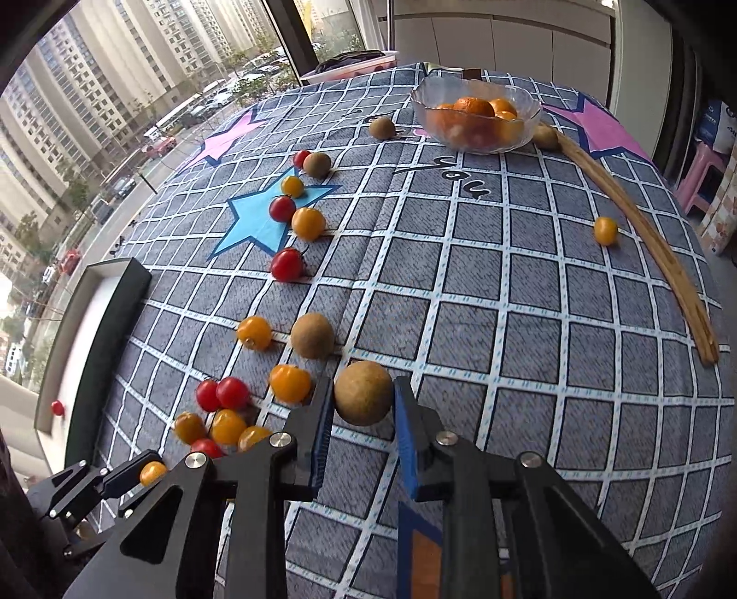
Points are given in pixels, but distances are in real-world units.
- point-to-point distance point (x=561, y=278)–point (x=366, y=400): 13.8 centimeters
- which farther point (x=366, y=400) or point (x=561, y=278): point (x=561, y=278)
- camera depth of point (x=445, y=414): 12.7 centimeters
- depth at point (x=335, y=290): 17.6 centimeters
